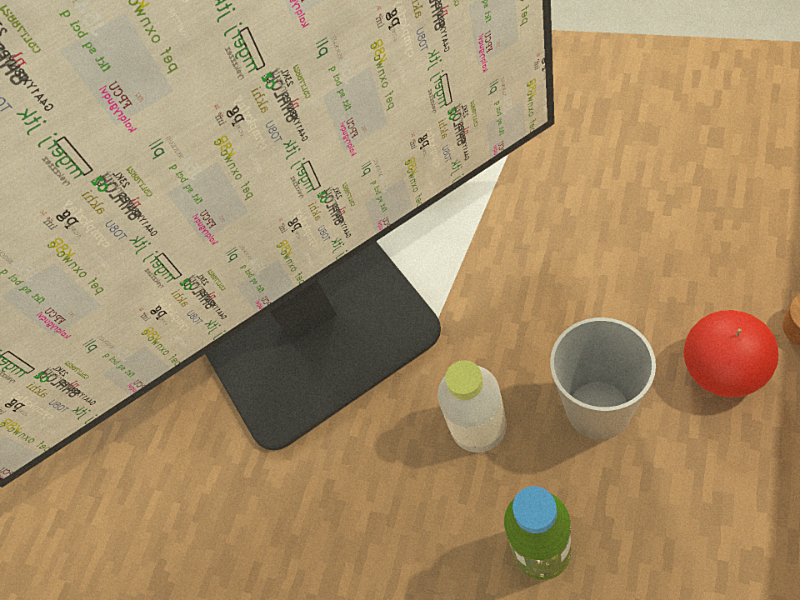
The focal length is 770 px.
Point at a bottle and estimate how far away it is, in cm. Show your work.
Location: (472, 407)
Opposite edges: (444, 415), (500, 396)
Size in the image = √((500 − 444)² + (415 − 396)²) = 59 px
True size ≈ 5.0 cm
Distance from the camera = focal length × true size / size in the image = 770 × 5.0 / 59 = 65.3 cm
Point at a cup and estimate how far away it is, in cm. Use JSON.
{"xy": [602, 374], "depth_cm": 70.6}
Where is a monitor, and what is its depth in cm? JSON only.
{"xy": [235, 194], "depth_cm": 59.0}
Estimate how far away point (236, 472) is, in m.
0.749
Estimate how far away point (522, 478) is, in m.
0.692
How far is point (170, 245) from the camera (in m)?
0.590
